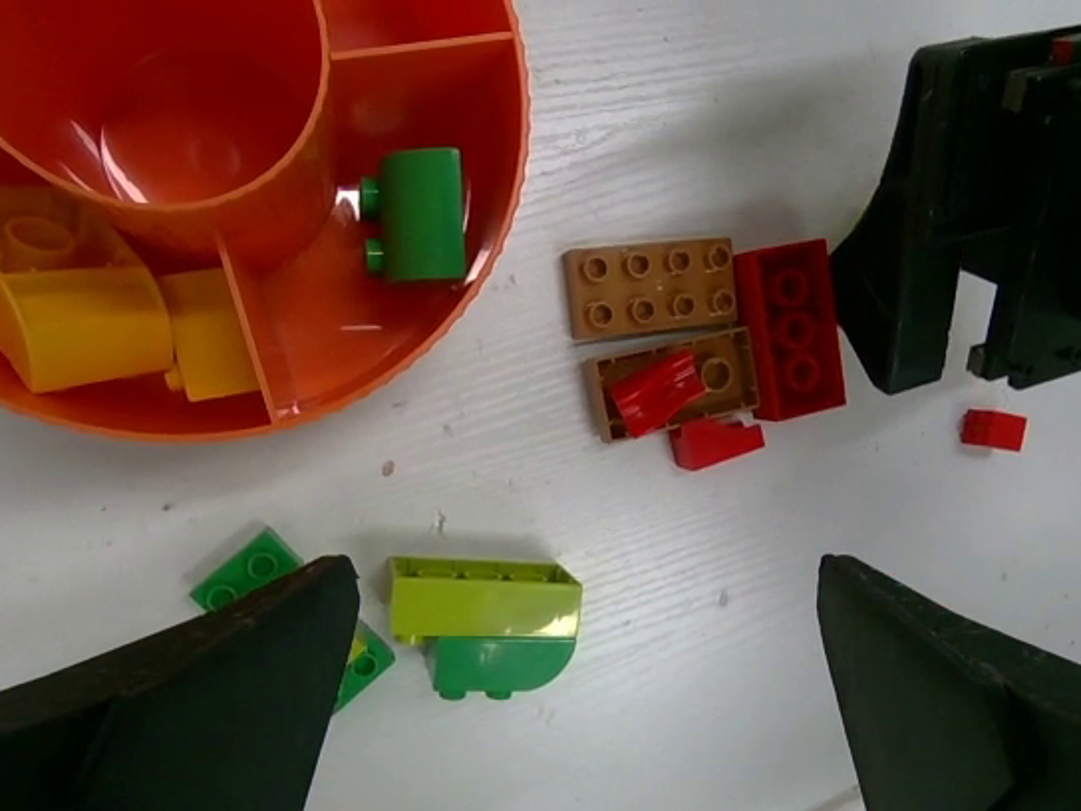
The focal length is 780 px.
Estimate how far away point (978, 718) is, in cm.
8.6
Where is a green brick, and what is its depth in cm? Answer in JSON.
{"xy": [418, 213], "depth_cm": 19.4}
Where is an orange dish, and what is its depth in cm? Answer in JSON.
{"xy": [430, 80], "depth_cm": 17.8}
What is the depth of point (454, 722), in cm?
29.2
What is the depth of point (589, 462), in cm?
29.5
